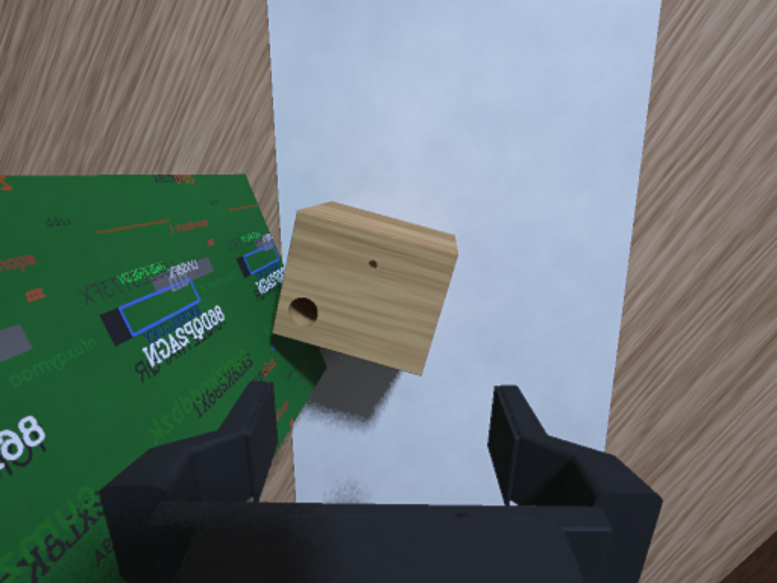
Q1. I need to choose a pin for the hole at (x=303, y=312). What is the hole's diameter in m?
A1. approx. 0.015 m

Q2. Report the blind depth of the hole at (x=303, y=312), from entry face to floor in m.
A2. approx. 0.020 m

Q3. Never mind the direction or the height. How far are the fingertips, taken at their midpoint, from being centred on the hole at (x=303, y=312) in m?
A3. approx. 0.048 m

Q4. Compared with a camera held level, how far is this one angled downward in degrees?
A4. approx. 74°

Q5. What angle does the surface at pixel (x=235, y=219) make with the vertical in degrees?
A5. approx. 0°

